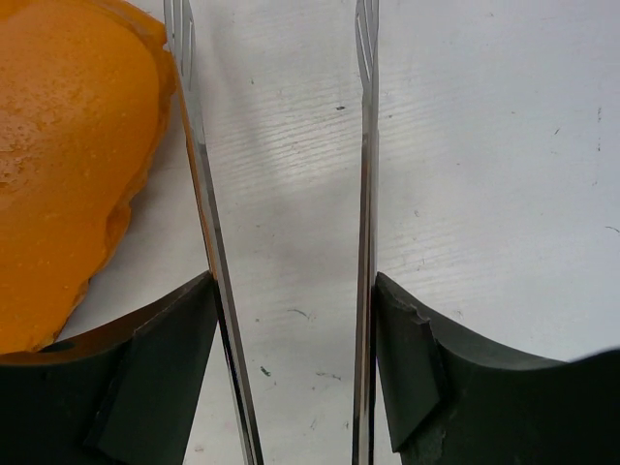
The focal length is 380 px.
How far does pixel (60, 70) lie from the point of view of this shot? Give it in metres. 0.148
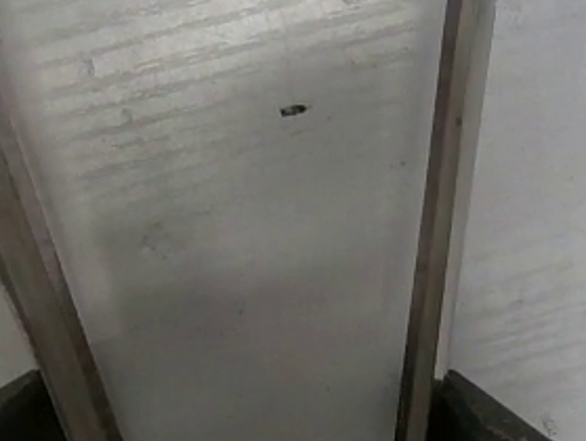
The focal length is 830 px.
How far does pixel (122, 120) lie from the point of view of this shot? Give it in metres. 0.141
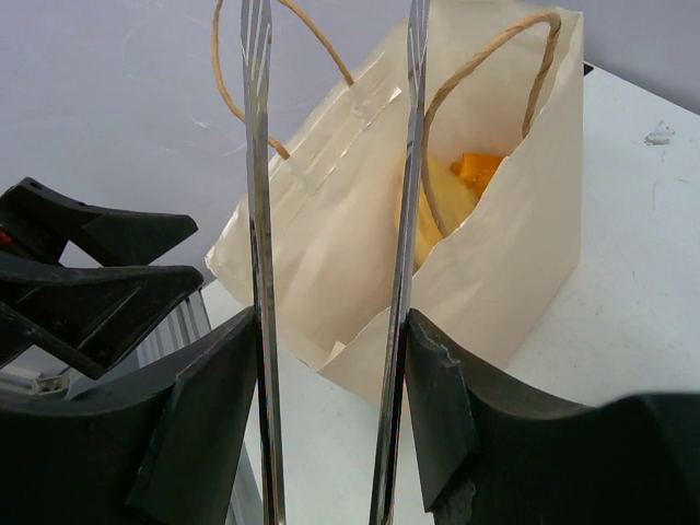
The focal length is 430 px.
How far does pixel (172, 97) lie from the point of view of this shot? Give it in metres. 0.545
